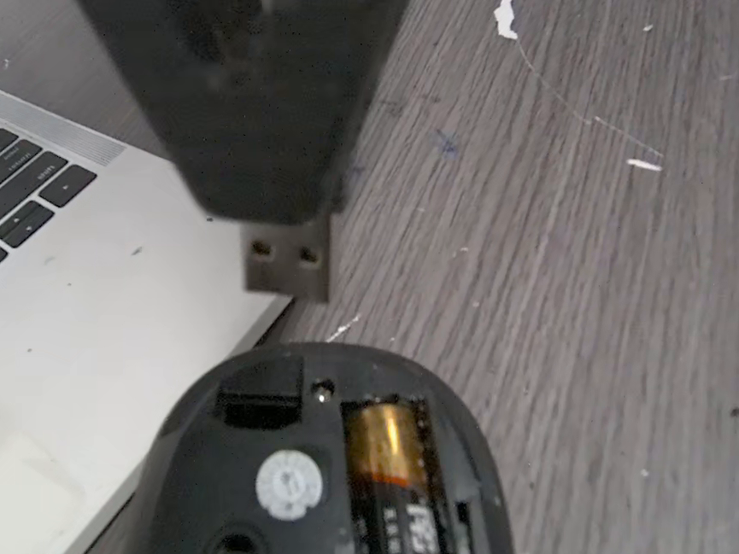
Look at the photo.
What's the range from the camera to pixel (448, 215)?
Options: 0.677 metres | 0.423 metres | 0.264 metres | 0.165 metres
0.165 metres
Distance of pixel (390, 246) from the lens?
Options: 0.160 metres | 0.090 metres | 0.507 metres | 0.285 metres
0.160 metres
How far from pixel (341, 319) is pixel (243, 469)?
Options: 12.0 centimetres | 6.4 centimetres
6.4 centimetres
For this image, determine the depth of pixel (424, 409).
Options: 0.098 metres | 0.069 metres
0.098 metres
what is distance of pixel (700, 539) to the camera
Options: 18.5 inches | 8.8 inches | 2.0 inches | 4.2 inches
4.2 inches
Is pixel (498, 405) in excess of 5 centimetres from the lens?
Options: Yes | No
Yes
